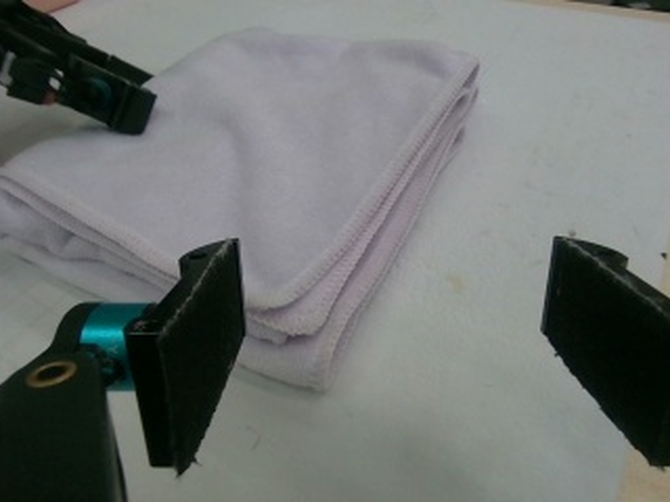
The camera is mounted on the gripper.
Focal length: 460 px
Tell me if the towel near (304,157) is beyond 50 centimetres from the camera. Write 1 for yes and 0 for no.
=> 0
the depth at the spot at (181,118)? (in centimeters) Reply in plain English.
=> The estimated depth of the spot at (181,118) from the camera is 22.7 centimetres.
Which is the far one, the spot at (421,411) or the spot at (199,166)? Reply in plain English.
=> Out of the spot at (421,411) and the spot at (199,166), the one further from the camera is the spot at (199,166).
